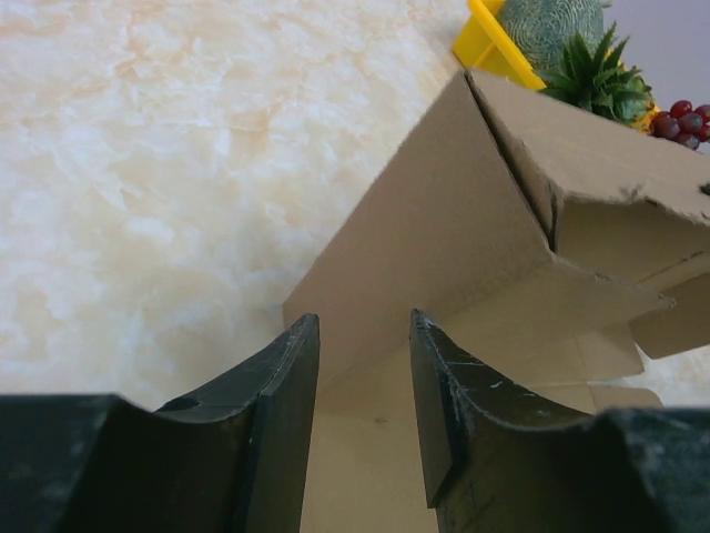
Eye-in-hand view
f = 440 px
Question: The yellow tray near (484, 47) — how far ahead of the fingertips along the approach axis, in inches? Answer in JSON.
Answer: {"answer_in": 16.1}

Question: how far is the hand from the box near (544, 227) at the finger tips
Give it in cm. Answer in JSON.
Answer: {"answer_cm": 6.8}

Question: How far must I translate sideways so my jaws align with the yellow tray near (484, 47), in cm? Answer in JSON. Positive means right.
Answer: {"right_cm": 13.1}

